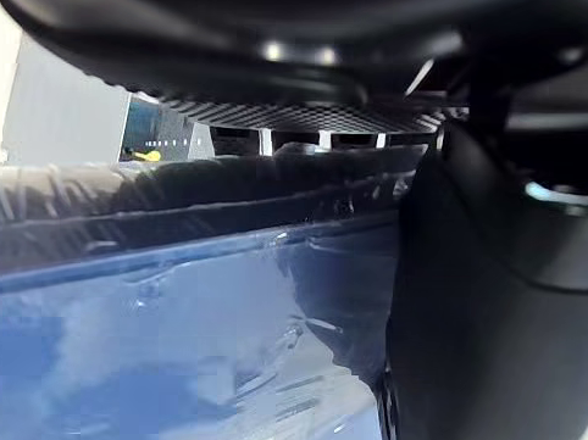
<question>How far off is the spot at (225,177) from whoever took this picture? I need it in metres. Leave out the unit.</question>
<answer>0.062</answer>
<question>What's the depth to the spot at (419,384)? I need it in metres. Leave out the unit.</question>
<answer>0.061</answer>
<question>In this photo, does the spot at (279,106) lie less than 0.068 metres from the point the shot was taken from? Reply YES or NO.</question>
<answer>YES.</answer>
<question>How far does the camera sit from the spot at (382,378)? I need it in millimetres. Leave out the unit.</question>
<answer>85</answer>
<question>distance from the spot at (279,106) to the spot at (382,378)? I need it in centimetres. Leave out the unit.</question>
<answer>6.7</answer>
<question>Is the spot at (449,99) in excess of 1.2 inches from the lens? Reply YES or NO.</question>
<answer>YES.</answer>
